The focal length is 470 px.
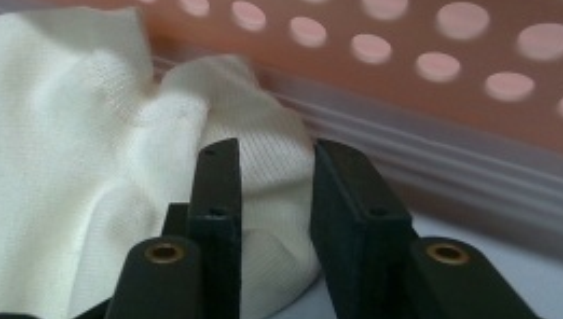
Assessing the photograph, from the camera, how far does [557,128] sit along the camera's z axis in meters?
0.113

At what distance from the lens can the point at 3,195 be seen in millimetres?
98

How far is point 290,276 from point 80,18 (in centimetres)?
8.1

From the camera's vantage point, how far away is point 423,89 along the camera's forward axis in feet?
0.377

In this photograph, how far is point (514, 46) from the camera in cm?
9.3

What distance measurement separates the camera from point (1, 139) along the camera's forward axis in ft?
0.323

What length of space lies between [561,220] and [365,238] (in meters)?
0.075

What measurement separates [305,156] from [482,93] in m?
0.042

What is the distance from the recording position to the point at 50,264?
98mm

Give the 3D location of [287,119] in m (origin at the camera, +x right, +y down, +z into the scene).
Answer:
(0.001, -0.009, 0.110)

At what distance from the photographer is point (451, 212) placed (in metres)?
0.119

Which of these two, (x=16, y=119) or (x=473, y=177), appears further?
(x=473, y=177)

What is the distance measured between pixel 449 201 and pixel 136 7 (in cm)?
9.2

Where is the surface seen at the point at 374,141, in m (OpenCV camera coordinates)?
(0.024, -0.005, 0.126)

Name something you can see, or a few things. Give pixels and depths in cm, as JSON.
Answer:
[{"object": "basket wall", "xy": [430, 1], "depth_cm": 9.0}]

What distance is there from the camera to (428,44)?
0.101 m
